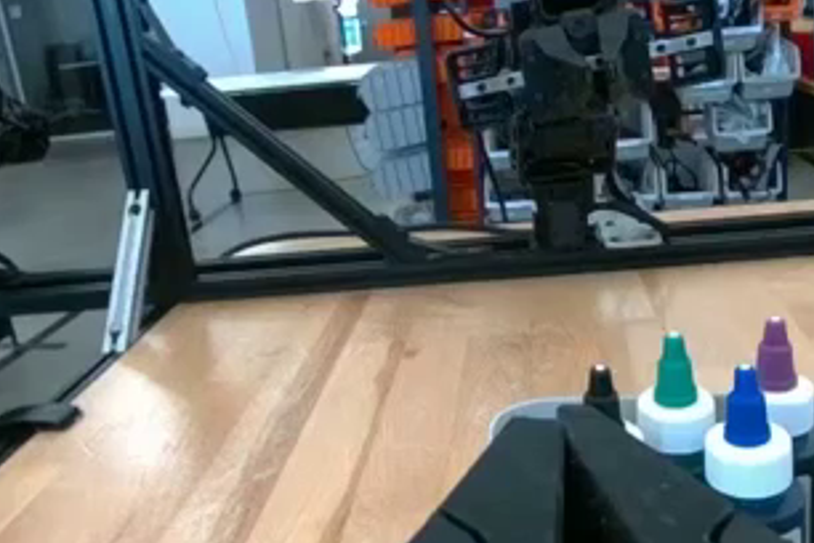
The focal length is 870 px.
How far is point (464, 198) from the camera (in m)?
2.644
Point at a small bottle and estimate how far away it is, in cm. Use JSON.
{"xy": [748, 445], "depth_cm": 29.0}
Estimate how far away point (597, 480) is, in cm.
8.4
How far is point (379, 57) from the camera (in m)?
3.316
